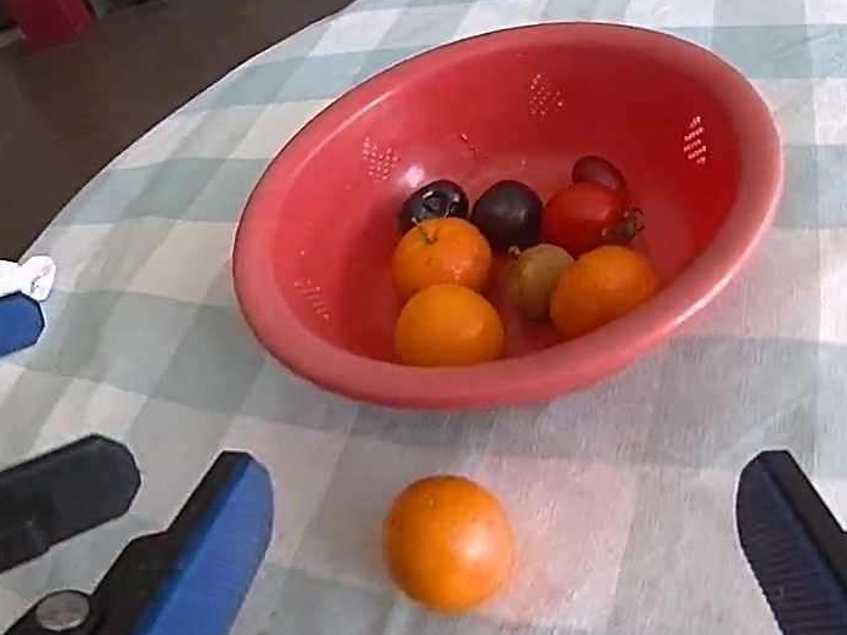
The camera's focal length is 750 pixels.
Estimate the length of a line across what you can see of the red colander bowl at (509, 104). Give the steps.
Real size ≈ 18.7 cm
Opposite edges: (241, 307), (777, 129)
Size in the image = √((777 − 241)² + (307 − 129)²) = 565 px
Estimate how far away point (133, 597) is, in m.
0.073
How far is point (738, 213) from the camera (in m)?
0.213
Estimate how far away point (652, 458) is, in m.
0.226
